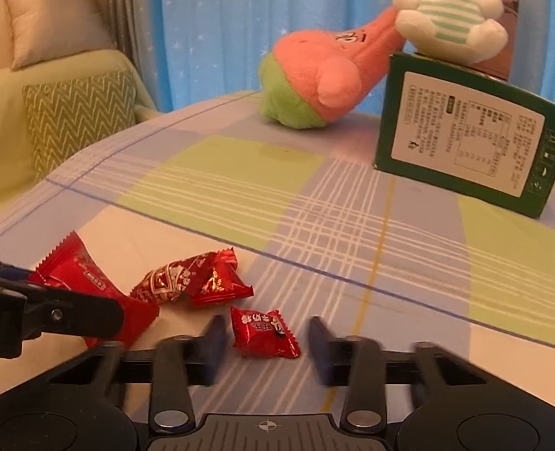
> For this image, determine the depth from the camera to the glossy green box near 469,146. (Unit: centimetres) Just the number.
28.7
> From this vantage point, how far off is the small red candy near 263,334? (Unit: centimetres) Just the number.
15.1
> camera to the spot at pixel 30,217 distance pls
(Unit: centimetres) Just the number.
25.2
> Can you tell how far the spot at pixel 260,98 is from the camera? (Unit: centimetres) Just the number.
58.4
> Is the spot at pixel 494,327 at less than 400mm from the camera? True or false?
true
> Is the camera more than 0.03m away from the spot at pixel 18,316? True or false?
true
